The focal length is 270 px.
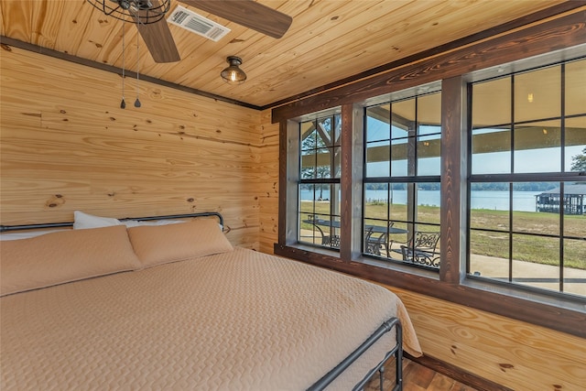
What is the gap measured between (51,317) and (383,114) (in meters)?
2.67

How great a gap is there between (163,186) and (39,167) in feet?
2.95

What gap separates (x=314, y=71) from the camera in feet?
7.86

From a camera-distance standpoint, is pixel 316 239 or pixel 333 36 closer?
pixel 333 36

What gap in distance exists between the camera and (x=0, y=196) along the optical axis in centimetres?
191

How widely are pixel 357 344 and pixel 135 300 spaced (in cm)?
113

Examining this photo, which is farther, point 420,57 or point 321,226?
point 321,226

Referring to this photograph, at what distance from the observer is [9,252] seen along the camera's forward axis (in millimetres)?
1541

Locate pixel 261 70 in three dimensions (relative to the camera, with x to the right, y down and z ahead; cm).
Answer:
(-28, -111, 238)

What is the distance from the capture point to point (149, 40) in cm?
146

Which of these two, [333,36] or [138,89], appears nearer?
[333,36]

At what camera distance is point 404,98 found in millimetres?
2332

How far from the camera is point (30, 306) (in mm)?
1313

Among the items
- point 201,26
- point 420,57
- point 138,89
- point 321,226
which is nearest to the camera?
point 201,26

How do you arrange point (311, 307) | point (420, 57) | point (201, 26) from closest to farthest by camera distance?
point (311, 307)
point (201, 26)
point (420, 57)

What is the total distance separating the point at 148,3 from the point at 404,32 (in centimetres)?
152

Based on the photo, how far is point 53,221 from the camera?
81.7 inches

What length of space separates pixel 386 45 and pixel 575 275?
1884 mm

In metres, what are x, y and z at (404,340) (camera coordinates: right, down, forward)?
(0.69, 0.90, 1.67)

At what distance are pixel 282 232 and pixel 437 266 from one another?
1.63 metres

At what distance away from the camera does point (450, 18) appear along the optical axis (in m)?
1.63

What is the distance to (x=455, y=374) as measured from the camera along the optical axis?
6.11 feet

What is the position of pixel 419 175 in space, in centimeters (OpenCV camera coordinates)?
(107, -17, 226)
